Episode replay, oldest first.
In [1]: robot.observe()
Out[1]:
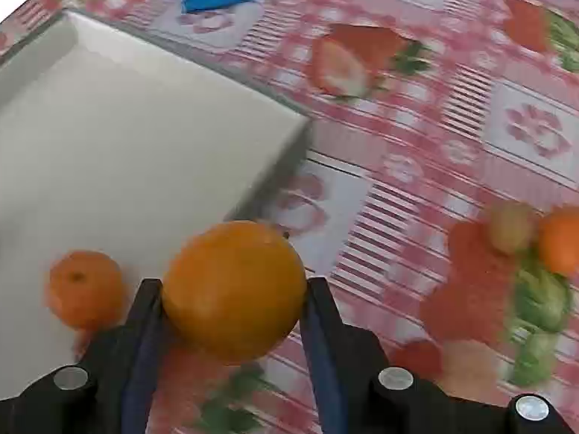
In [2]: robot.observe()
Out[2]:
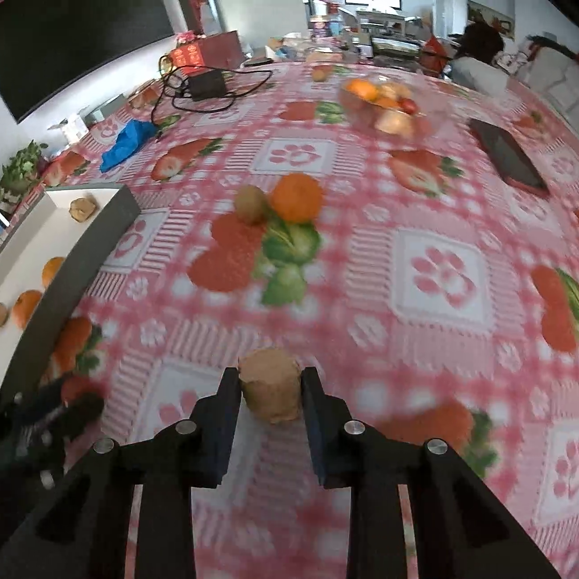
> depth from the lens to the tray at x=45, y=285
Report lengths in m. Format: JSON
{"answer_m": 0.170}
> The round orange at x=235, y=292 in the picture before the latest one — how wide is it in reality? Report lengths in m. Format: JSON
{"answer_m": 0.034}
